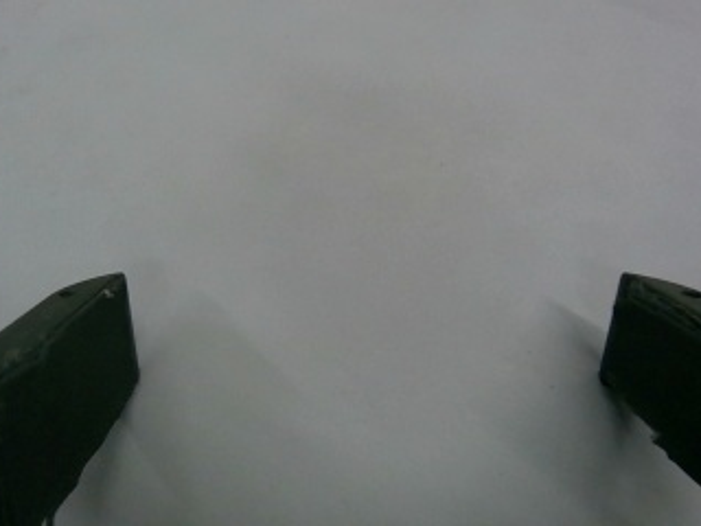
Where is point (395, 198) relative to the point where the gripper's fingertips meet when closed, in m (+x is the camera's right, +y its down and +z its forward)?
(0.008, -0.022, 0.002)

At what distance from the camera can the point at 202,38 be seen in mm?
135

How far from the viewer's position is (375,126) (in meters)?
0.123

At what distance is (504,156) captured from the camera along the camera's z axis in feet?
0.396

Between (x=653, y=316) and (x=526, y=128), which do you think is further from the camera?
(x=526, y=128)

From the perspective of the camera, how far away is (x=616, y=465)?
0.298ft

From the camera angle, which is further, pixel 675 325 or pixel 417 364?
pixel 417 364

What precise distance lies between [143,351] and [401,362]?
5.3 cm

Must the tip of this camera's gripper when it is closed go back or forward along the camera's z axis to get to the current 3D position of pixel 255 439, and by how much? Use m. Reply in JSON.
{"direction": "back", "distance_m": 0.023}

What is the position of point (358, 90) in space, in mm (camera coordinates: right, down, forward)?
(2, -46, 128)

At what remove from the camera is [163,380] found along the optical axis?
93mm

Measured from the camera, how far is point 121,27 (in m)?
0.136

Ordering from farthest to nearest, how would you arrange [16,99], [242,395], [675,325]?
1. [16,99]
2. [242,395]
3. [675,325]

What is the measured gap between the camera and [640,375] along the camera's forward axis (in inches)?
3.08

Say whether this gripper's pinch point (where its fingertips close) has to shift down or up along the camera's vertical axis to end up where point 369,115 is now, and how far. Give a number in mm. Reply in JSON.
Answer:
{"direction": "up", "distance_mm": 45}

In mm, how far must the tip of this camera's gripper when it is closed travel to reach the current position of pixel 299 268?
17

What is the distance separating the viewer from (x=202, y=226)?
10.9cm

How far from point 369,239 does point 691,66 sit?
0.107 meters

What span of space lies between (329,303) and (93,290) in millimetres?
46

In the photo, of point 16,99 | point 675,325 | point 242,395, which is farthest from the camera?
point 16,99

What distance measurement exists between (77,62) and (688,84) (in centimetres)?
16.9

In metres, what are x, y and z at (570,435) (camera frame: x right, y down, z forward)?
(0.042, 0.033, 0.093)

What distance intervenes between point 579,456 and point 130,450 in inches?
3.32

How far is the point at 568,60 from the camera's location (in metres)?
0.136

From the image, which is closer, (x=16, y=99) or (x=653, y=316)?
(x=653, y=316)

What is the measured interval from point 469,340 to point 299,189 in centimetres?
5.2

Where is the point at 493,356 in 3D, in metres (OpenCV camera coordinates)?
(0.029, 0.019, 0.099)
